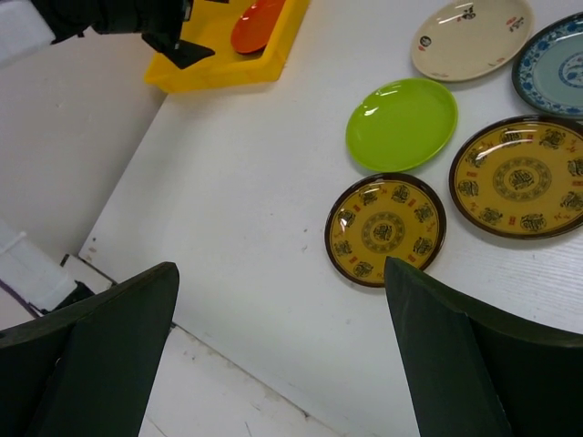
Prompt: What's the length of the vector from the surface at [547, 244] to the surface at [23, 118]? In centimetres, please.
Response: 86.8

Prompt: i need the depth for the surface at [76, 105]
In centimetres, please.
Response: 75.0

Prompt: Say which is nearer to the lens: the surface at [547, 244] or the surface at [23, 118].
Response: surface at [547, 244]

